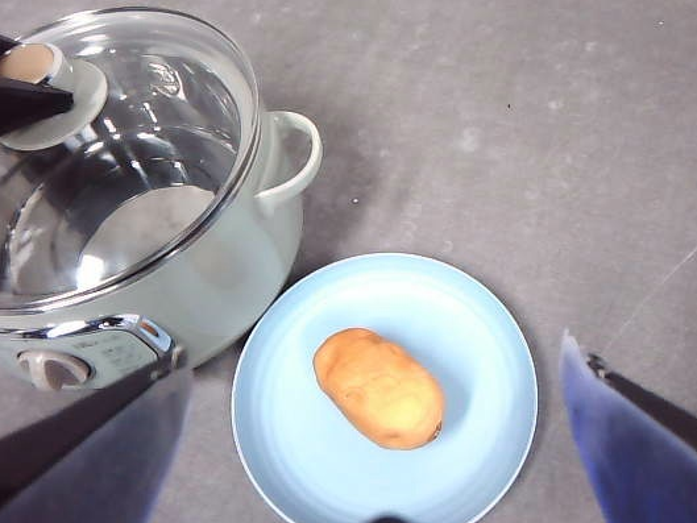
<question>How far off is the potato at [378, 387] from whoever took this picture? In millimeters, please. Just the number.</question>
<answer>355</answer>
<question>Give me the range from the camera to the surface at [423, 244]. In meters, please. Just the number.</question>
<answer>0.468</answer>
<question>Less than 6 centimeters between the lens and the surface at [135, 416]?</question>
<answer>Nope.</answer>
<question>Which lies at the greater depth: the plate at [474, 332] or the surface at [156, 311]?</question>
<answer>plate at [474, 332]</answer>
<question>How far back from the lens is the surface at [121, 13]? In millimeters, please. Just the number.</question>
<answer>426</answer>
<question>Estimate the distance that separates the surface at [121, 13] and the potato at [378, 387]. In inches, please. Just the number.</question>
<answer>12.4</answer>
